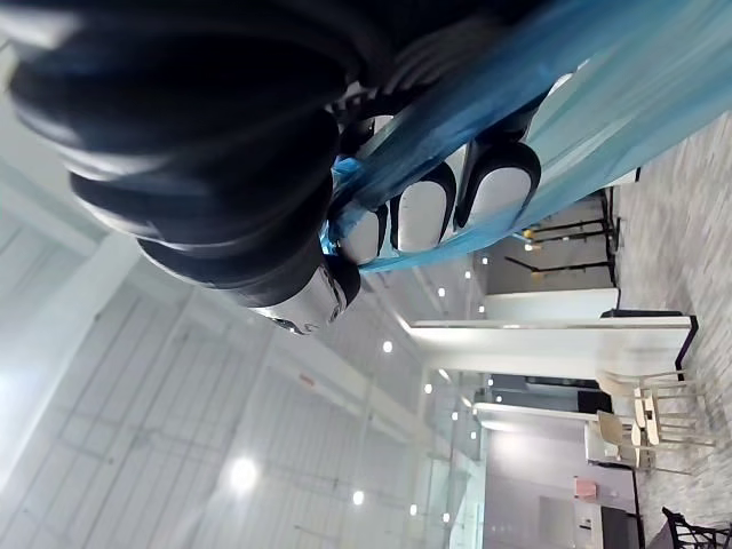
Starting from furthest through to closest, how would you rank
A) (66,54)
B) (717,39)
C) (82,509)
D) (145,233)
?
(82,509)
(717,39)
(145,233)
(66,54)

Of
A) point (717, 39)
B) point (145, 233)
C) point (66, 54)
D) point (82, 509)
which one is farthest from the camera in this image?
point (82, 509)

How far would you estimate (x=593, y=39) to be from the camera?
67 mm

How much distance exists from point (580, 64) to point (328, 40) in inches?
2.34

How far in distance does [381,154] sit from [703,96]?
11.3cm

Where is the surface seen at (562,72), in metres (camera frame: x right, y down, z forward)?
(0.043, -0.045, 0.072)

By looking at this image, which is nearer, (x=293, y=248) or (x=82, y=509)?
(x=293, y=248)

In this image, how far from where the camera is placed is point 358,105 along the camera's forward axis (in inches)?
2.76

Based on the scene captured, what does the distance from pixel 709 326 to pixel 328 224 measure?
2.687 m

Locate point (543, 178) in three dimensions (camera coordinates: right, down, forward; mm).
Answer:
(74, -43, 137)

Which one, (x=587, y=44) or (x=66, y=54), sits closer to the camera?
(x=66, y=54)

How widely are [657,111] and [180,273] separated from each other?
0.158m

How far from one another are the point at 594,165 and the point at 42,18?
16.0 centimetres

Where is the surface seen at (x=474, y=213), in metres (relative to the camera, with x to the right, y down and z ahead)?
(0.036, -0.023, 0.107)

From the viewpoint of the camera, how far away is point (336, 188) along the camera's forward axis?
3.97 inches

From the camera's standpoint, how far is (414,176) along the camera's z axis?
9.3 centimetres

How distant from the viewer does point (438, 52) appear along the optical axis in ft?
0.202

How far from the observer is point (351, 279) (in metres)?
0.121

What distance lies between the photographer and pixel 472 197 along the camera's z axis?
103 millimetres

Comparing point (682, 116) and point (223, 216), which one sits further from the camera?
point (682, 116)

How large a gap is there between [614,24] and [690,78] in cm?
6.9

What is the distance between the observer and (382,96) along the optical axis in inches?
2.82

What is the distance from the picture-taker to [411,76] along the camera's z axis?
6.6 cm
